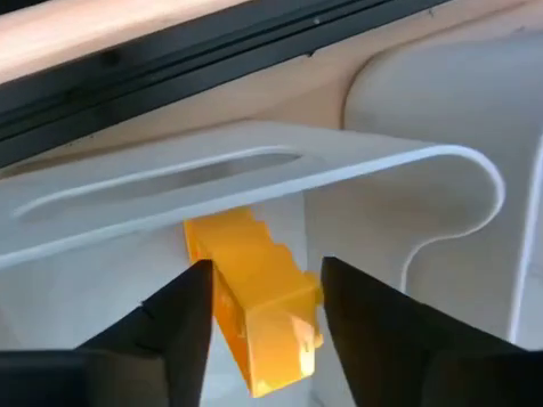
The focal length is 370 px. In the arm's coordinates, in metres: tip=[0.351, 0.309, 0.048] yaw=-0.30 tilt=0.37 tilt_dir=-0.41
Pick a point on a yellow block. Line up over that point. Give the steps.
Yellow block: at (251, 286)
Where the gripper would land: (265, 270)
Error right in the image ~ -0.008 m
Error up in the image ~ 0.003 m
Image right, in the arm's axes = (cos(yaw), sin(yaw)) = (cos(-0.30), sin(-0.30)) = (0.955, -0.296)
Image up, in the arm's axes = (-sin(yaw), cos(yaw)) = (0.296, 0.955)
Move = error right * image right + error up * image up = -0.008 * (0.955, -0.296) + 0.003 * (0.296, 0.955) = (-0.007, 0.005) m
Target = tip + move = (0.351, 0.309) + (-0.007, 0.005) = (0.344, 0.314) m
Length of the move = sqrt((-0.007)**2 + 0.005**2) = 0.009 m
Lined up before the move (within 0.02 m)? 0.009 < 0.02, so yes
